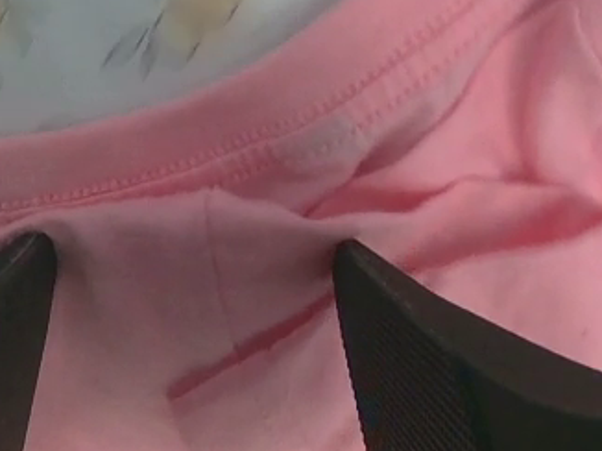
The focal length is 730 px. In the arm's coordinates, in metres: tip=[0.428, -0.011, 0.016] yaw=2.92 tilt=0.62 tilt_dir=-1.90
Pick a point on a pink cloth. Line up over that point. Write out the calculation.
Pink cloth: at (547, 113)
Going straight down, the gripper lands at: (187, 255)
Gap right in the picture: about 0.066 m
Gap up in the picture: about 0.031 m
Picture right, in the arm's axes = (cos(yaw), sin(yaw)) = (cos(2.92), sin(2.92)) = (-0.976, 0.220)
Picture up, in the arm's axes = (-sin(yaw), cos(yaw)) = (-0.220, -0.976)
Move = gap right * picture right + gap up * picture up = 0.066 * (-0.976, 0.220) + 0.031 * (-0.220, -0.976) = (-0.071, -0.016) m
Target = tip + move = (0.428, -0.011) + (-0.071, -0.016) = (0.357, -0.027) m
Length of the move = sqrt((-0.071)^2 + (-0.016)^2) = 0.073 m
Lined up before the move (within 0.02 m)? 0.073 >= 0.02, so no
